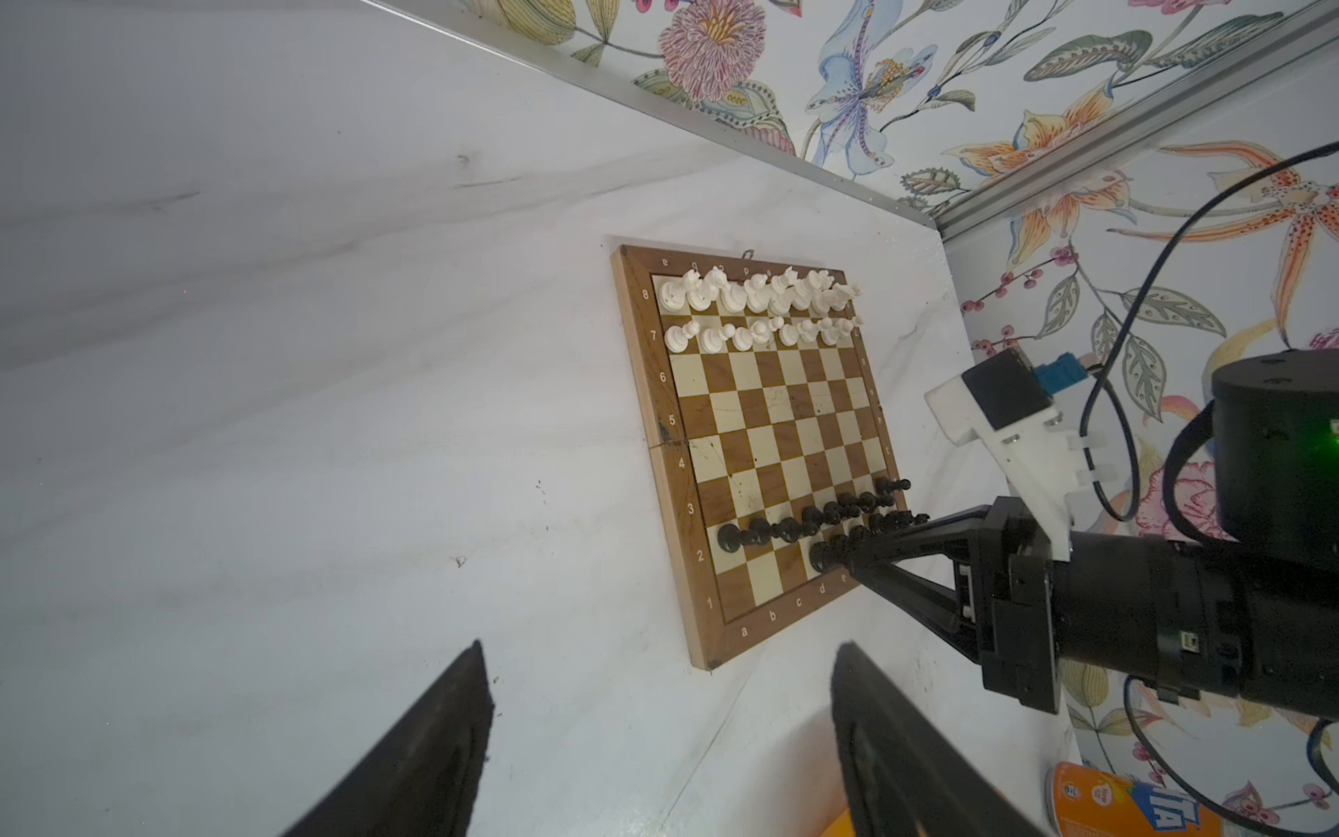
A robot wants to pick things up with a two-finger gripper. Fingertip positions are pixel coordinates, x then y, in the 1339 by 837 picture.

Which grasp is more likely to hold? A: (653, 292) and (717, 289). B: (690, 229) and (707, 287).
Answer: A

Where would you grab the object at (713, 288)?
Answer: [[681, 261], [700, 317]]

